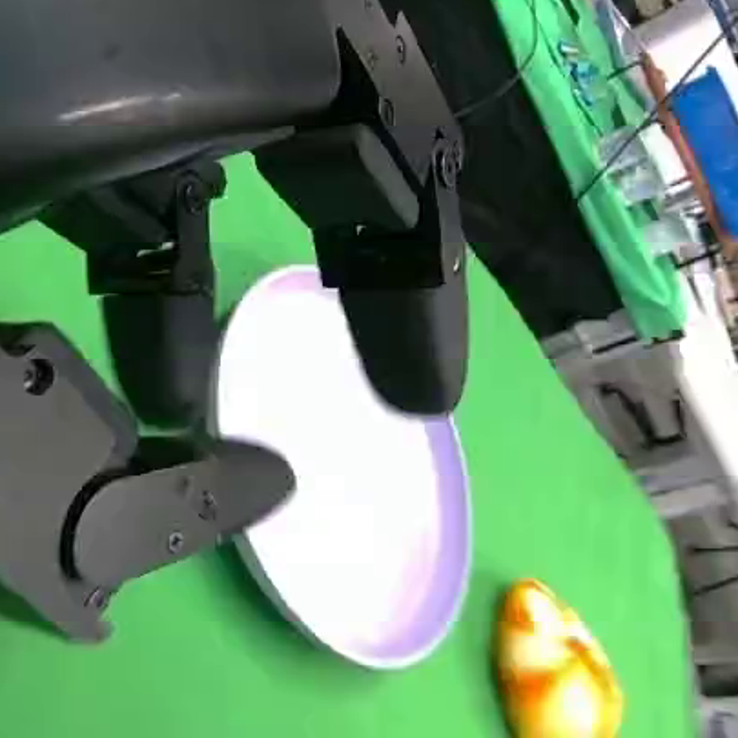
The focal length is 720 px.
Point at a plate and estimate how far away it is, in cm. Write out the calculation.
Location: (370, 547)
Endpoints: (309, 264), (380, 670)
Size in pixels = √((380 - 309)² + (670 - 264)²) = 412 px
True size ≈ 19.7 cm
Depth = focal length · true size / size in pixels = 720 · 19.7 / 412 = 34.4 cm
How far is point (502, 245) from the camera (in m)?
1.01
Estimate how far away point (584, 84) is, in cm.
100.2
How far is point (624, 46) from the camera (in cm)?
141.1
